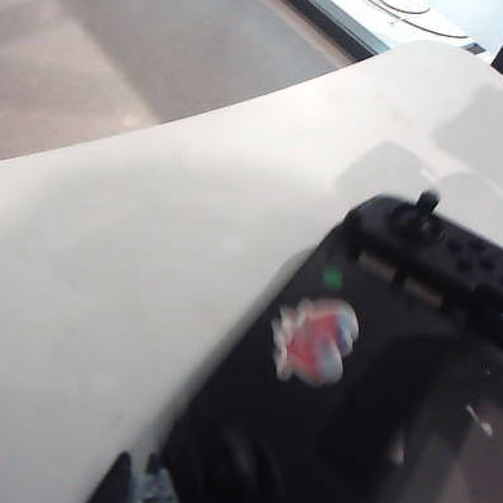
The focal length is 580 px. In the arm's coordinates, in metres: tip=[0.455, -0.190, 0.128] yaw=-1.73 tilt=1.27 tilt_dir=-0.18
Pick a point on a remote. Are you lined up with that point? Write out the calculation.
Remote: pixel (337, 408)
Going straight down, the gripper lands: below the image
Gap right in the image ≈ 0.086 m
Gap up in the image ≈ 0.087 m
Image right, in the arm's axes = (cos(yaw), sin(yaw)) = (cos(-1.73), sin(-1.73)) = (-0.159, -0.987)
Image up, in the arm's axes = (-sin(yaw), cos(yaw)) = (0.987, -0.159)
Move = gap right · image right + gap up · image up = 0.086 · (-0.159, -0.987) + 0.087 · (0.987, -0.159) = (0.072, -0.099) m
New position = tip + move = (0.455, -0.190) + (0.072, -0.099) = (0.527, -0.289) m
Distance to move = √(0.072² + (-0.099)²) = 0.122 m
Lined up (within 0.02 m)? 0.122 ≥ 0.02, so no
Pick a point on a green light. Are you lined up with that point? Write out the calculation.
Green light: pixel (332, 277)
Going straight down, the gripper lands: below the image
Gap right in the image ≈ 0.092 m
Gap up in the image ≈ 0.157 m
Image right, in the arm's axes = (cos(yaw), sin(yaw)) = (cos(-1.73), sin(-1.73)) = (-0.159, -0.987)
Image up, in the arm's axes = (-sin(yaw), cos(yaw)) = (0.987, -0.159)
Move = gap right · image right + gap up · image up = 0.092 · (-0.159, -0.987) + 0.157 · (0.987, -0.159) = (0.140, -0.116) m
New position = tip + move = (0.455, -0.190) + (0.140, -0.116) = (0.595, -0.306) m
Distance to move = √(0.140² + (-0.116)²) = 0.182 m
Lined up (within 0.02 m)? 0.182 ≥ 0.02, so no
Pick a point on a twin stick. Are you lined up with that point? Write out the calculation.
Twin stick: pixel (426, 206)
Going straight down, the gripper lands: below the image
Gap right in the image ≈ 0.147 m
Gap up in the image ≈ 0.202 m
Image right, in the arm's axes = (cos(yaw), sin(yaw)) = (cos(-1.73), sin(-1.73)) = (-0.159, -0.987)
Image up, in the arm's axes = (-sin(yaw), cos(yaw)) = (0.987, -0.159)
Move = gap right · image right + gap up · image up = 0.147 · (-0.159, -0.987) + 0.202 · (0.987, -0.159) = (0.176, -0.177) m
New position = tip + move = (0.455, -0.190) + (0.176, -0.177) = (0.631, -0.367) m
Distance to move = √(0.176² + (-0.177)²) = 0.250 m
Lined up (within 0.02 m)? 0.250 ≥ 0.02, so no
